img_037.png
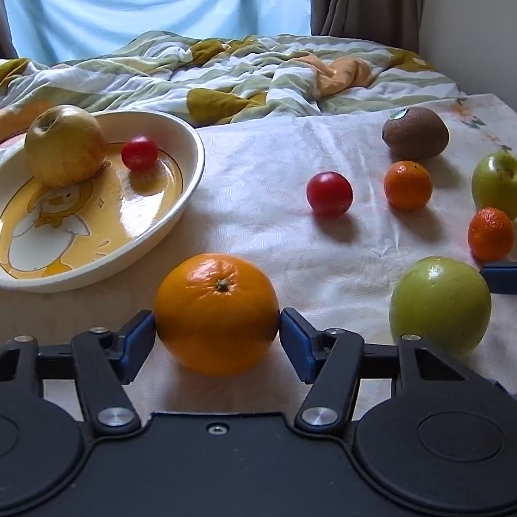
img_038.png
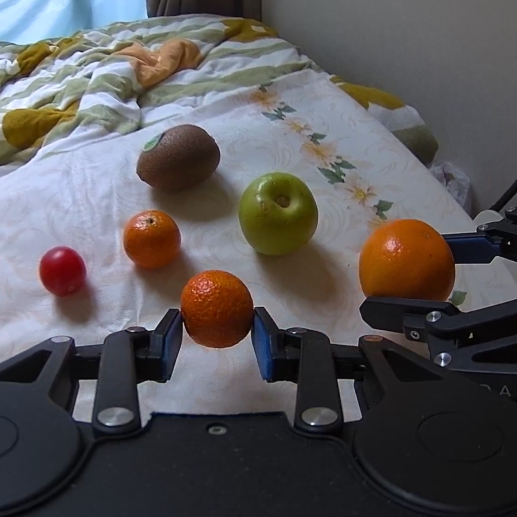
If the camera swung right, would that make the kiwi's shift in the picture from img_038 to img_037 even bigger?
no
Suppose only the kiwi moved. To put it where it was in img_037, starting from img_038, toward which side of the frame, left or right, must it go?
right
